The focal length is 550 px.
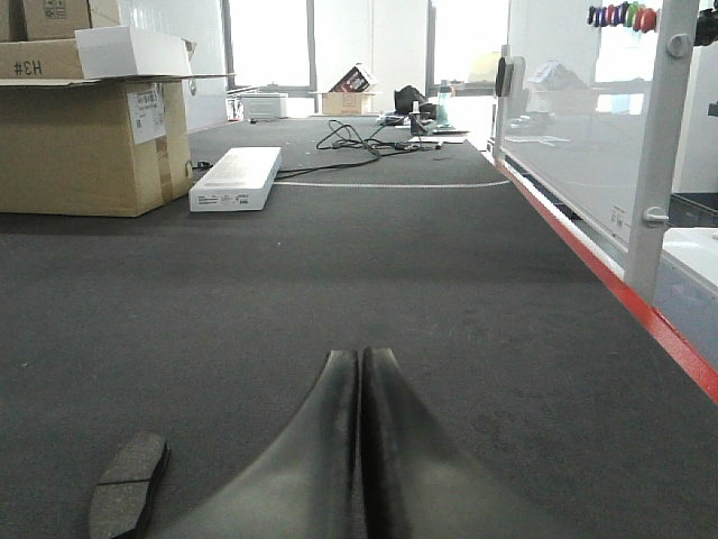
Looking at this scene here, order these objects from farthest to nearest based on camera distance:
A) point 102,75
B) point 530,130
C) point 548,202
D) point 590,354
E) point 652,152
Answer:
1. point 530,130
2. point 548,202
3. point 102,75
4. point 652,152
5. point 590,354

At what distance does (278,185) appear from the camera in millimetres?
1320

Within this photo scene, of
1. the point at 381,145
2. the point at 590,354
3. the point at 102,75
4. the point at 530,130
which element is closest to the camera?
the point at 590,354

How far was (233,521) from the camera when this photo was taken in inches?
2.40

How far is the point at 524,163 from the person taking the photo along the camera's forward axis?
1427mm

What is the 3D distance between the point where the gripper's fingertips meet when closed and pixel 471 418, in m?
0.342

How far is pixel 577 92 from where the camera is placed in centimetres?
99.4

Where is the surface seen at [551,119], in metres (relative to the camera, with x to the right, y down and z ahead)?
(0.407, -0.277, 1.175)

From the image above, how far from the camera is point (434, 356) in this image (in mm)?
530

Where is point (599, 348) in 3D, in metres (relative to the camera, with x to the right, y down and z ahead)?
(0.234, 0.094, 0.540)

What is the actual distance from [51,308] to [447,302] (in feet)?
1.501

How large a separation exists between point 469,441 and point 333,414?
348 millimetres

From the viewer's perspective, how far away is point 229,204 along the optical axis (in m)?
1.072

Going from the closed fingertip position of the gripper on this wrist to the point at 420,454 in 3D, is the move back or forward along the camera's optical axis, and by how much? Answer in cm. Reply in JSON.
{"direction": "back", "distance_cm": 4.3}

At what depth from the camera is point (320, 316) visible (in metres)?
0.621

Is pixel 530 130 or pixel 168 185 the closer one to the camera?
pixel 168 185

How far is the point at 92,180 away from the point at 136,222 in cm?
11.5

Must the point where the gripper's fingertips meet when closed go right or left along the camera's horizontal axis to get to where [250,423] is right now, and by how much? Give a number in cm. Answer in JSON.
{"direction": "left", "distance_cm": 8.3}

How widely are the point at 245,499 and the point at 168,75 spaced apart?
41.56 inches

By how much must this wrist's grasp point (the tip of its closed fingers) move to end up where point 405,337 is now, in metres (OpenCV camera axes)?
(0.049, 0.058, 0.448)

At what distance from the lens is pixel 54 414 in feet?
1.463

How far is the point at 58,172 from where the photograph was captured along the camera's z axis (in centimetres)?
102.1

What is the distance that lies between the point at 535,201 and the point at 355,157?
2.438ft

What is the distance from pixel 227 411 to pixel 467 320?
0.279 metres

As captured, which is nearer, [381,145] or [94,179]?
[94,179]

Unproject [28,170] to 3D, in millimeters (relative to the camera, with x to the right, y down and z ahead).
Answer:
(-602, -149, 1026)

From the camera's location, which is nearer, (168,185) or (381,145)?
(168,185)
